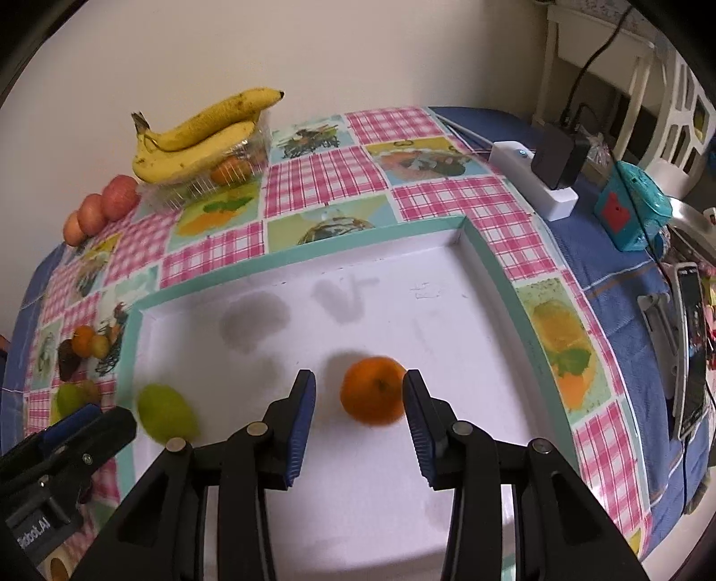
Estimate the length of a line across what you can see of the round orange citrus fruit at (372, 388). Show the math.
Actual span ≈ 3.6 cm
Edges: (371, 425), (374, 356)
Span in pixels = √((374 − 371)² + (425 − 356)²) = 69 px
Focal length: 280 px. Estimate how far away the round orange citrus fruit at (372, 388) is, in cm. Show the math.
Distance = focal length × actual span ÷ span in pixels = 280 × 3.6 ÷ 69 = 14.6 cm
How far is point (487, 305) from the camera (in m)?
0.181
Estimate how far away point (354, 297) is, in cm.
19.7
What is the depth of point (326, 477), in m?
0.139
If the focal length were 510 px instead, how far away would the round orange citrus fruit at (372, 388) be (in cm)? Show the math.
Distance = focal length × actual span ÷ span in pixels = 510 × 3.6 ÷ 69 = 26.6 cm
